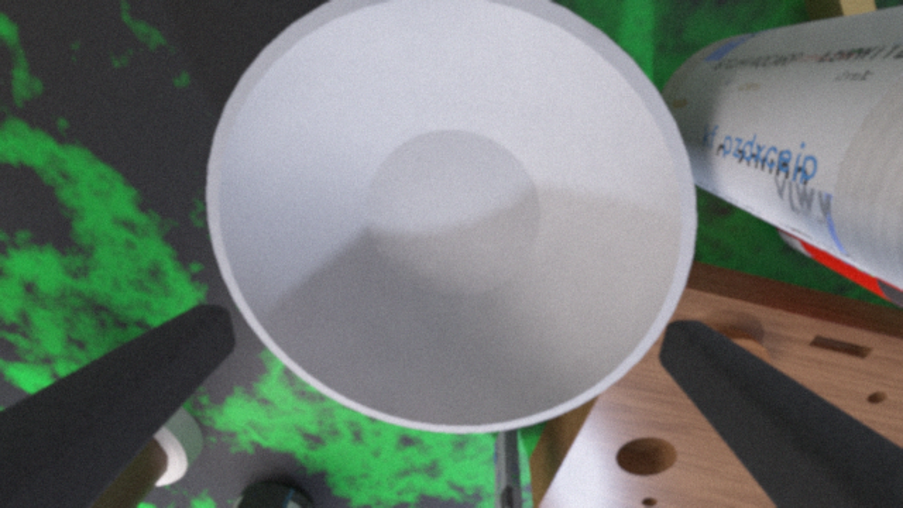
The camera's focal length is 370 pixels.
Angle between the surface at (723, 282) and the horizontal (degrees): 90
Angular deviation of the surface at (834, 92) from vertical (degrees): 0
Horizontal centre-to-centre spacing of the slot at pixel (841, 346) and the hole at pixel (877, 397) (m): 0.037
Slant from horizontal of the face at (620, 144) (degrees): 56
